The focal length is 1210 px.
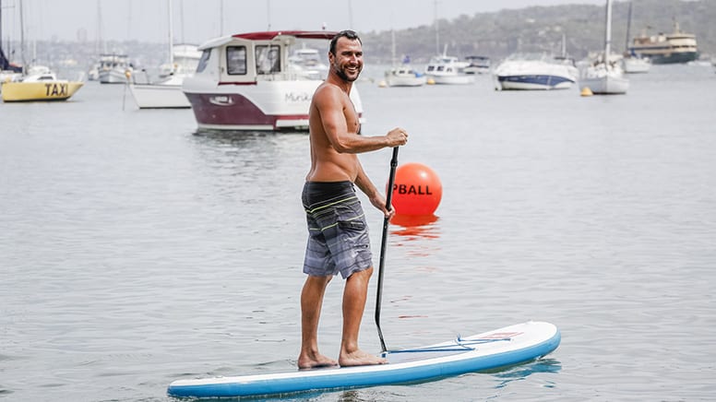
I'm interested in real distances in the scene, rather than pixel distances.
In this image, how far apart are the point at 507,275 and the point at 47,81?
58.0 meters

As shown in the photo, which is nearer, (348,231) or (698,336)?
(348,231)

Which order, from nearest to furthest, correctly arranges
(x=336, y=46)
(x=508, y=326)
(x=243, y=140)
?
(x=336, y=46) < (x=508, y=326) < (x=243, y=140)

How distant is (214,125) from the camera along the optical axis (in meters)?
36.2

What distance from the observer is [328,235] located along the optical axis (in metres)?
7.26

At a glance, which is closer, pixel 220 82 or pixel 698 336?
pixel 698 336

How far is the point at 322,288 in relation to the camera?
24.6 ft

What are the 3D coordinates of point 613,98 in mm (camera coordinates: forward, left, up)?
(76000, -15965, 6438)

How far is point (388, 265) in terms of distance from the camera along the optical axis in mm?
12273

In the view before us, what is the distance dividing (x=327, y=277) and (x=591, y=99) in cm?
6849

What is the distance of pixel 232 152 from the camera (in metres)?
28.5

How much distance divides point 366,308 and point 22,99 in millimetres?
58244

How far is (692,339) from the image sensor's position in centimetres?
882

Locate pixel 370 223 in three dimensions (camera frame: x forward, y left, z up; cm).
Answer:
(1567, -16, -29)

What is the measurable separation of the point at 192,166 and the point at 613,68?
2166 inches

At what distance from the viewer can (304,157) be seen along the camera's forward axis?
88.6 feet

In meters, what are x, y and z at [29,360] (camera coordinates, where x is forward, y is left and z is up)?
(8.41, 2.27, -1.10)

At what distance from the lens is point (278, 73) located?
111 ft

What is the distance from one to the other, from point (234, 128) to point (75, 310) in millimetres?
25271

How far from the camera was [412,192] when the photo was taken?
1606cm

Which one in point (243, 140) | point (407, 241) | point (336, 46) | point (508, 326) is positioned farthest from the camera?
point (243, 140)

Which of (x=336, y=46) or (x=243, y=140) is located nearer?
(x=336, y=46)

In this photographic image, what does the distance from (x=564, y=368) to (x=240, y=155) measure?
2004 cm
